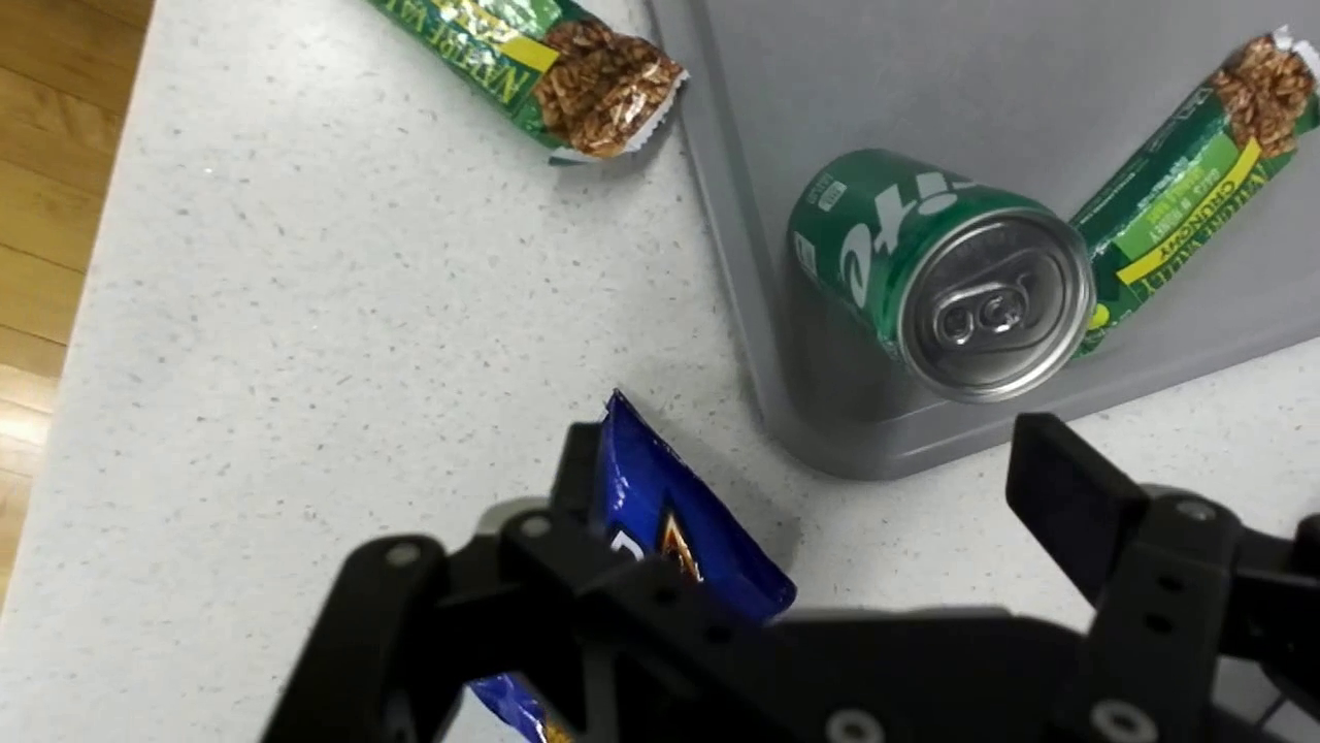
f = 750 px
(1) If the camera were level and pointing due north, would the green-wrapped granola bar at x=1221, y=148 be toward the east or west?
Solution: east
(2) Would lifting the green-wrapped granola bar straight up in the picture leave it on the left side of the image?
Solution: no
